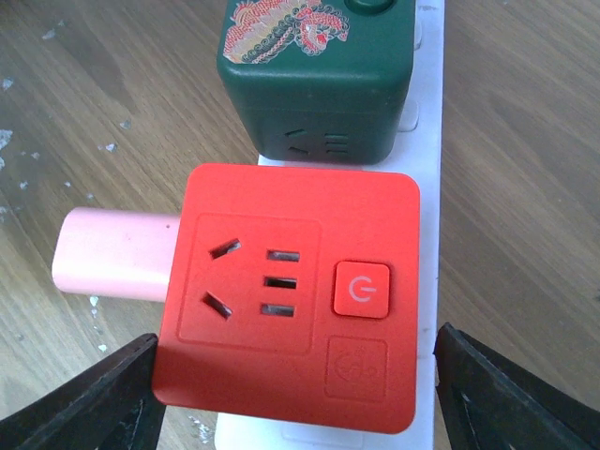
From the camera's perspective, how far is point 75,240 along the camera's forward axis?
0.348 ft

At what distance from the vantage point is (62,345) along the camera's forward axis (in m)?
0.173

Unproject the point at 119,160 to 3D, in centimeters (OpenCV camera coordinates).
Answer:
(-9.8, -3.5, 19.6)

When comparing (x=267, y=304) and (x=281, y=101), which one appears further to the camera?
(x=281, y=101)

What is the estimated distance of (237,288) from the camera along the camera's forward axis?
0.085 metres

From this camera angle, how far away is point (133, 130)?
7.89 inches

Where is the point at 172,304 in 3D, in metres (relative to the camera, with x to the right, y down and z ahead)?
(-0.030, 0.018, 0.085)

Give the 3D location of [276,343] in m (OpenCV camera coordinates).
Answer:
(-0.006, 0.026, 0.081)

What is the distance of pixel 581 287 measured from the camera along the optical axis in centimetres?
16.6

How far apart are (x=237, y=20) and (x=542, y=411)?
11.7 cm

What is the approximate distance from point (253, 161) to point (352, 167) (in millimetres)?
63

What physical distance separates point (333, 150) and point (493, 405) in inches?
3.71

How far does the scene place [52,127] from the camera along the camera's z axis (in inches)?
8.04

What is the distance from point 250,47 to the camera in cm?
10.3

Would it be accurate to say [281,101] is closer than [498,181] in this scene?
Yes

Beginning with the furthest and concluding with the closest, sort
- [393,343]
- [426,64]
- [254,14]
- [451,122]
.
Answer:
[451,122] → [426,64] → [254,14] → [393,343]

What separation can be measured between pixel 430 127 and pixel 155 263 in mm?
120

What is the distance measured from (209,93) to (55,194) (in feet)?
0.323

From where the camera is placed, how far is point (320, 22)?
0.102 m

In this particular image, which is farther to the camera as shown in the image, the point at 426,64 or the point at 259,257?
the point at 426,64

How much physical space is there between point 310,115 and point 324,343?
7.0 centimetres

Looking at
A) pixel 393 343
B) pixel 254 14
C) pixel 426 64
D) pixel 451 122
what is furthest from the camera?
pixel 451 122

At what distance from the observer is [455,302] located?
0.549 feet
